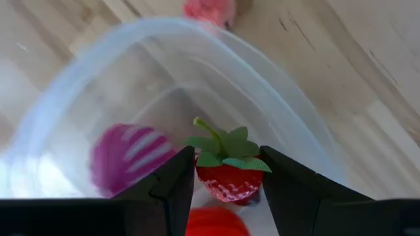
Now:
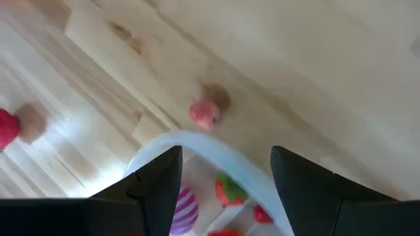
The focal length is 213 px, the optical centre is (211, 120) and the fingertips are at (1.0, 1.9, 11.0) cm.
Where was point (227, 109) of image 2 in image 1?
[247, 12]
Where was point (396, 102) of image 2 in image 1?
out of view
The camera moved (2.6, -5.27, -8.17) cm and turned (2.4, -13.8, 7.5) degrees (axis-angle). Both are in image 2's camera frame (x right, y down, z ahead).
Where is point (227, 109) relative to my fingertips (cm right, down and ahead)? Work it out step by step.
Match in image 1: (247, 12)
Lens distortion: small
Without the rotation = (247, 12) rotated by (-2.4, 13.8, -7.5) degrees = (287, 9)
Parallax in y = 9 - 109 = -100 px
Pixels from centre = 9 - 120 = -111 px
Depth = (focal length * move down - pixels from centre * move ahead) / parallax = (213 * (-5.27) - (-111) * (-8.17)) / (-100) = (-1122.51 - 906.87) / (-100) = -2029.38 / (-100) = 20.3 cm
Right of the camera = (x - centre x) * depth / focal length = (227 - 211) * 20.3 / 213 = 1.5 cm
Down from the camera = (y - centre y) * depth / focal length = (109 - 120) * 20.3 / 213 = -1.0 cm
From the fingertips = (right, down, depth) - fingertips = (1.5, -1.0, 20.3) - (1.0, 1.9, 11.0) = (0.5, -2.9, 9.3) cm
Between the fingers? no
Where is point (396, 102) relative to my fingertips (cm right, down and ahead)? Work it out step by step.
Match in image 1: out of view, so can't triangulate
Depth by eye ≈ 15.4 cm
Right of the camera ≈ 13.6 cm
Down from the camera ≈ -1.3 cm
From the fingertips = (right, down, depth) - fingertips = (13.6, -1.3, 15.4) - (1.0, 1.9, 11.0) = (12.6, -3.2, 4.4) cm
Between the fingers? no
